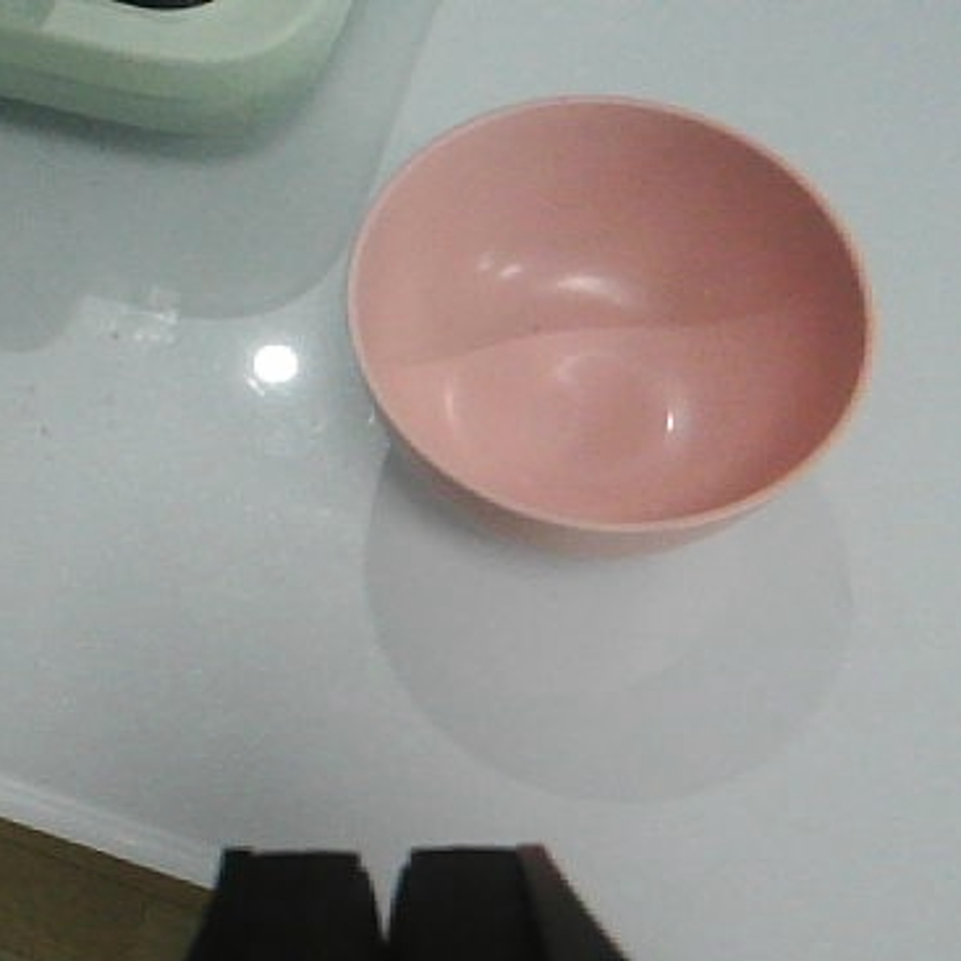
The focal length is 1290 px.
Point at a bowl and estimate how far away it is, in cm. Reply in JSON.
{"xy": [611, 307], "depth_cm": 37.7}
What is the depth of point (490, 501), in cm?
30.6
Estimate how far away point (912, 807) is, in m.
0.339
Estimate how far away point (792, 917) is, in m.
0.328
